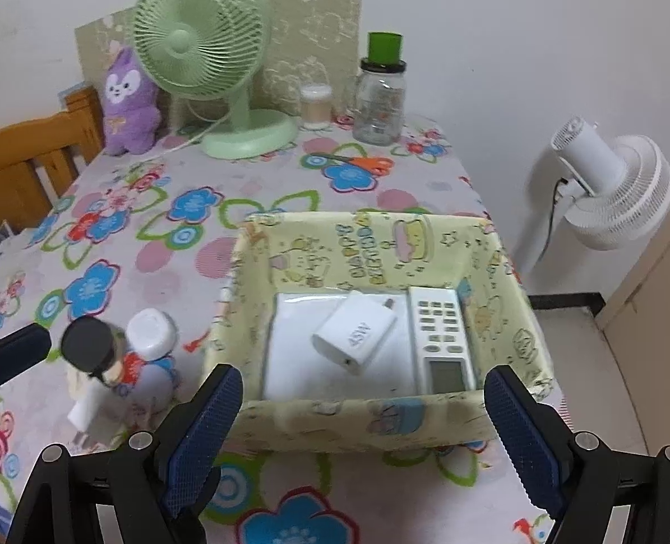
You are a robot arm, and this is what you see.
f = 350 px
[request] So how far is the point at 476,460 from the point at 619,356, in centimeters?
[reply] The direct distance between the point at 476,460 and the point at 619,356 works out to 125.3 cm.
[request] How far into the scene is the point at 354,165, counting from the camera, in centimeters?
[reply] The range from the camera to the point at 354,165 is 49.2 cm.
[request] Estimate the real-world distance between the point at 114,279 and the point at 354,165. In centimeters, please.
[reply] Measured point to point, the point at 114,279 and the point at 354,165 are 36.1 cm apart.
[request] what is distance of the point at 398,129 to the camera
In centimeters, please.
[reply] The z-distance from the camera to the point at 398,129 is 53.1 cm.
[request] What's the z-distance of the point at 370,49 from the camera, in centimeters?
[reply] The point at 370,49 lies at roughly 43.6 cm from the camera.
